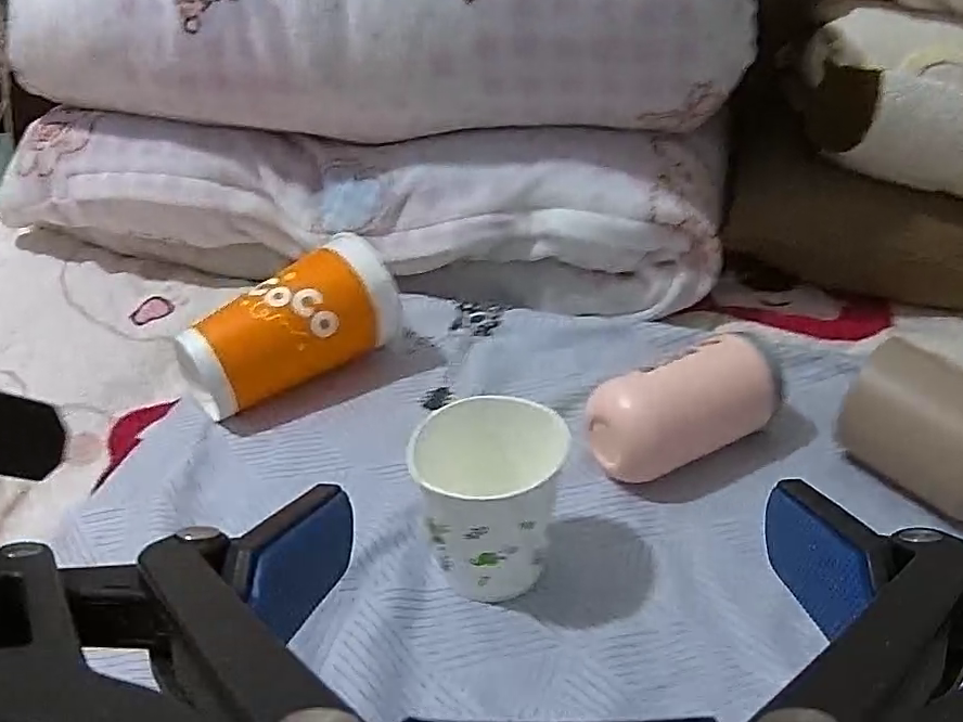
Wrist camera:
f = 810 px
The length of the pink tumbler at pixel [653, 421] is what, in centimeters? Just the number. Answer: 11.4
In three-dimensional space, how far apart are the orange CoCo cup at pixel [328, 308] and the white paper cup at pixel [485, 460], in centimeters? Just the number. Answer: 16.9
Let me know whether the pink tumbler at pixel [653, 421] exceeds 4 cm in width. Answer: yep
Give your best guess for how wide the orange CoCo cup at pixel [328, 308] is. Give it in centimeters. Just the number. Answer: 6.6
